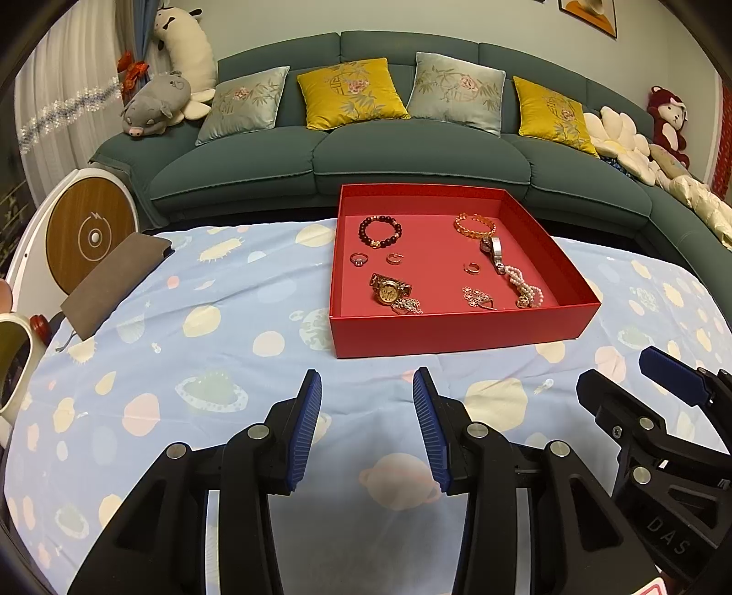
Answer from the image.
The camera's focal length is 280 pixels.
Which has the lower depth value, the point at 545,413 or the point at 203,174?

The point at 545,413.

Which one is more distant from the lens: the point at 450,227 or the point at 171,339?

The point at 450,227.

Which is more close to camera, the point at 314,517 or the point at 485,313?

The point at 314,517.

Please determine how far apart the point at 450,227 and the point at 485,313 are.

8.2 in.

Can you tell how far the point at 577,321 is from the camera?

8.1 in.

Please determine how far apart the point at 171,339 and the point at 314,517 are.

8.5 in.

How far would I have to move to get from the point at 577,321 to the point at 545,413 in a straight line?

3.6 in.

